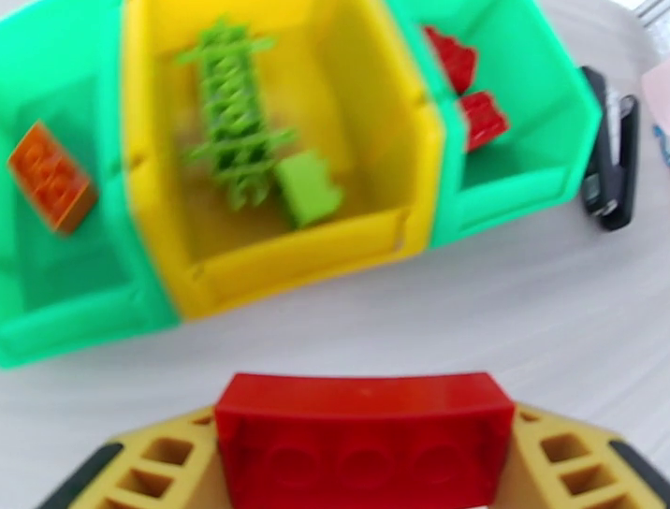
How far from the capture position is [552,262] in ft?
0.803

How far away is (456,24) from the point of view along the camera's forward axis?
25.1 centimetres

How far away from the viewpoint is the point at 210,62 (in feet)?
0.625

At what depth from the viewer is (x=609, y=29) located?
1.105ft

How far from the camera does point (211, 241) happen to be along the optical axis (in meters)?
0.194

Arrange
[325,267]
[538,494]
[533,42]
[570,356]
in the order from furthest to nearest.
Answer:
[570,356], [533,42], [325,267], [538,494]

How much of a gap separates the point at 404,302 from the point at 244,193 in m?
0.106

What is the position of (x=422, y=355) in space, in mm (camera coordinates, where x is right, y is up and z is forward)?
(50, -58, 215)

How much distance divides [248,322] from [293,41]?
17.7 centimetres

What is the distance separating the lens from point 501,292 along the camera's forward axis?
23.2cm

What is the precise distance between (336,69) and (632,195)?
245mm

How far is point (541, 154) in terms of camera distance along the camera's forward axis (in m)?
0.226

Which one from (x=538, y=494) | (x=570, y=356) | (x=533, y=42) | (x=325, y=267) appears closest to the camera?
(x=538, y=494)

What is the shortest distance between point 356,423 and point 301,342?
0.449ft

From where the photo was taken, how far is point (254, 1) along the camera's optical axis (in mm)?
192

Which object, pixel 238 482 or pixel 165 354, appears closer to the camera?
pixel 238 482

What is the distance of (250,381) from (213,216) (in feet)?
0.437

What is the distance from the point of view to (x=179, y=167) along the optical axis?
0.191 meters

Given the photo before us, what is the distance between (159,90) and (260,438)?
16.4cm

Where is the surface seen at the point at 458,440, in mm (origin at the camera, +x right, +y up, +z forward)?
(25, -38, 69)

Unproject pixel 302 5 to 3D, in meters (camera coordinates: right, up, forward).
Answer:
(-0.022, 0.156, 0.207)

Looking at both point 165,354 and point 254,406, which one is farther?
point 165,354

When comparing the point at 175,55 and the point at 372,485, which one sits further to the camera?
the point at 175,55
